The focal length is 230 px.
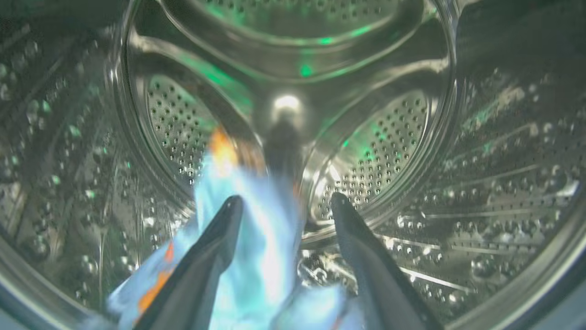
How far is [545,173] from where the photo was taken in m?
0.23
